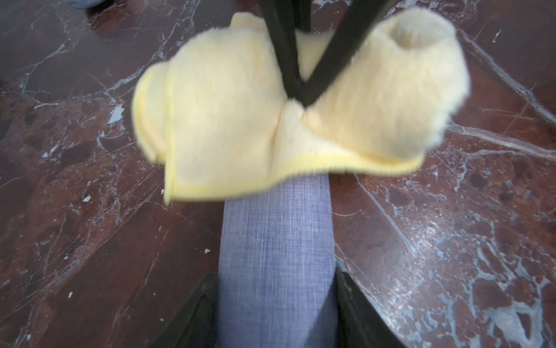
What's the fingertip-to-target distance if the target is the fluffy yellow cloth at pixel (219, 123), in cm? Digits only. 8.3
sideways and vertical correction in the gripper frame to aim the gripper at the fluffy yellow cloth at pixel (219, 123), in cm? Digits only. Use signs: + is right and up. (-3.2, 6.2)
